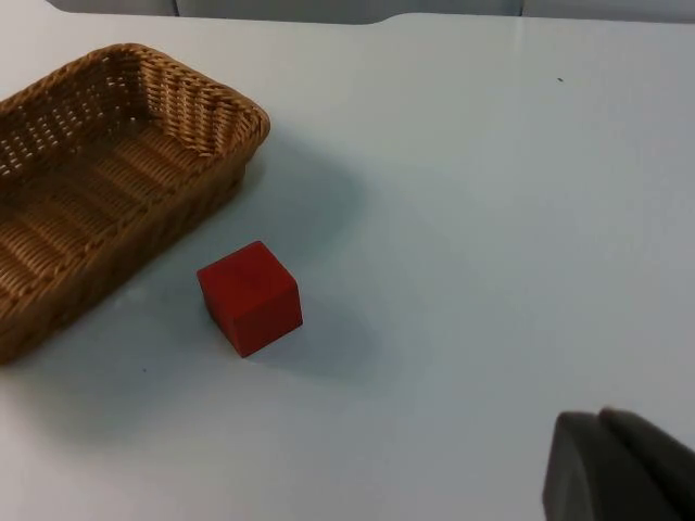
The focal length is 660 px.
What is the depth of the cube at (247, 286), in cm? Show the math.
Real size ~ 6.7 cm
Opposite edges: (230, 254), (275, 340)
Apparent size = sqrt((275 - 230)**2 + (340 - 254)**2) = 97 px
Depth = focal length * real size / apparent size = 660 * 6.7 / 97 = 45.6 cm
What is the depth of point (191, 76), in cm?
55.4
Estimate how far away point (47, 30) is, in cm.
70.9
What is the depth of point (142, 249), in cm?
48.9
